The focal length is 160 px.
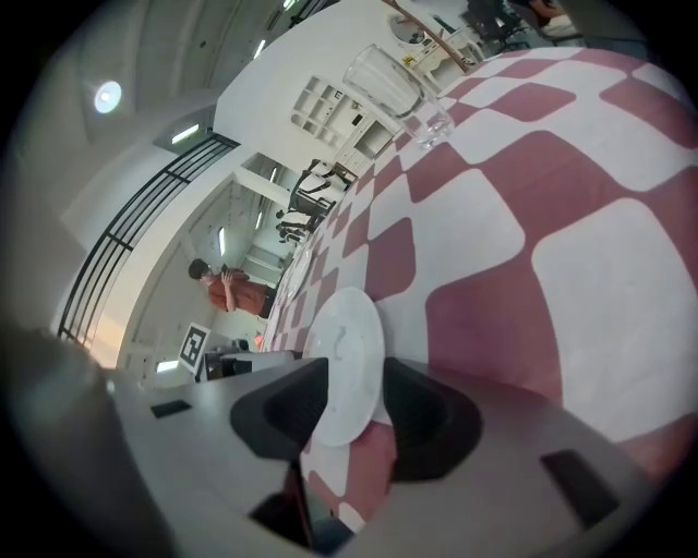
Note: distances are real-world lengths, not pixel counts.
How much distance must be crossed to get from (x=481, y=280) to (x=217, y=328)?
7.002m

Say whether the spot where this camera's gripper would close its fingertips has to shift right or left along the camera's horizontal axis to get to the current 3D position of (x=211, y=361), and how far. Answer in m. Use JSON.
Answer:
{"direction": "left", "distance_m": 0.180}

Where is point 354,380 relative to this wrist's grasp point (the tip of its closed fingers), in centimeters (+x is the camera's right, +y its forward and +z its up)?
(0.6, 1.2, -2.9)

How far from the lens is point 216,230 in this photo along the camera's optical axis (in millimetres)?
3360

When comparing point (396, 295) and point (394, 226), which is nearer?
point (396, 295)

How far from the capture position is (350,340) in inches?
5.75

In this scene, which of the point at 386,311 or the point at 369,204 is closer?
the point at 386,311

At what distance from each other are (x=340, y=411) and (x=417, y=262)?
0.139 metres

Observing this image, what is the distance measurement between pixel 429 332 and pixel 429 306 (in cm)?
1.7

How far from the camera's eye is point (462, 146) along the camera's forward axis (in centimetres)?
11.8

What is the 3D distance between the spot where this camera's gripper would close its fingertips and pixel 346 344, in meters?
0.045

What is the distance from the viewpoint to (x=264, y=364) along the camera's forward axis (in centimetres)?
16.1

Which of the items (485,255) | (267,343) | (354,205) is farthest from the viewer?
(267,343)

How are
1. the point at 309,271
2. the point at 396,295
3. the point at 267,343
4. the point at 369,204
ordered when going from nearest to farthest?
1. the point at 396,295
2. the point at 369,204
3. the point at 309,271
4. the point at 267,343

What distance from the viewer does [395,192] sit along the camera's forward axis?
0.646ft

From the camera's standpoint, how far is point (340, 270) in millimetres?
242

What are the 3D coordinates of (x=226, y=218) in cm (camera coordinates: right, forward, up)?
(-345.6, 357.7, 160.6)

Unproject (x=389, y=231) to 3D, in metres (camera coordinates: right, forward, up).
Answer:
(0.037, 0.173, 0.051)

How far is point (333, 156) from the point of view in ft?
9.435

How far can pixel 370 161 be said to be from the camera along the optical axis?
2.537 m

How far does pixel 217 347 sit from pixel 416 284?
0.278 meters

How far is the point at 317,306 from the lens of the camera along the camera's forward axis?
265mm

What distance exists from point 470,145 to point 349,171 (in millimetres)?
3211

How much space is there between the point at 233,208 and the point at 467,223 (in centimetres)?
536.1

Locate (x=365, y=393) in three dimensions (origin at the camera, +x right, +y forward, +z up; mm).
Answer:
(7, 103, -82)

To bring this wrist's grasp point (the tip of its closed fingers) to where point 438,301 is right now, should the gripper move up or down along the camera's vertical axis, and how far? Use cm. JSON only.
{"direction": "up", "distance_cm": 3.9}

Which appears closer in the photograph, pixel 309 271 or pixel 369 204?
pixel 369 204
